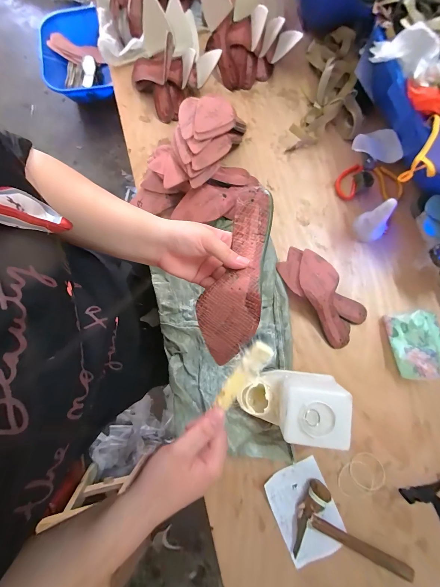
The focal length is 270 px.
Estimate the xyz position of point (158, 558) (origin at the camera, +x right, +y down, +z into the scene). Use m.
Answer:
(-0.242, 1.041, 1.045)

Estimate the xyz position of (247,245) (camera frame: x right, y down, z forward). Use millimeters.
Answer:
(35, -60, 334)

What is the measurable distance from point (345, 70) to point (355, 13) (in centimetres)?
17.9

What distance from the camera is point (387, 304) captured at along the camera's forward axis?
2.057ft

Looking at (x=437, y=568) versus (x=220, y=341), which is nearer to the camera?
(x=220, y=341)

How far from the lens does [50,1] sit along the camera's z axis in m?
1.787

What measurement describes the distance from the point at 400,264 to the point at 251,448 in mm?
542

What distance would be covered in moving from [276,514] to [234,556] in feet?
0.362

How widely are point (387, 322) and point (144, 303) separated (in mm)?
556

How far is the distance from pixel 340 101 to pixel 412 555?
1.004m

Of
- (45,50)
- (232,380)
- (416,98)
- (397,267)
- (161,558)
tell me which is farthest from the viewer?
(45,50)

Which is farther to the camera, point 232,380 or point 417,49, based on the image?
point 417,49

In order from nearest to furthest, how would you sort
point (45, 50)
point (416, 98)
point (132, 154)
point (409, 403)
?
point (416, 98) < point (409, 403) < point (132, 154) < point (45, 50)

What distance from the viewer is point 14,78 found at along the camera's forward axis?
151.3 cm

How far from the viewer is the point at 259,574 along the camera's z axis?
0.500 m

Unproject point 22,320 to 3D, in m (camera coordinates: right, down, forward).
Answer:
(-0.140, 0.019, 0.189)

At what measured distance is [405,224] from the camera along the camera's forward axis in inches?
25.44

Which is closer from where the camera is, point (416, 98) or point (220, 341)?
point (220, 341)

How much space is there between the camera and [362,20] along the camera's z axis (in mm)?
701

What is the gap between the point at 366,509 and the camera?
54.1 cm

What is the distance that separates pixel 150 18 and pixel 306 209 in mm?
577

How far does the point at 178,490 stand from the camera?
260 mm

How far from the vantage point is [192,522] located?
1114 mm
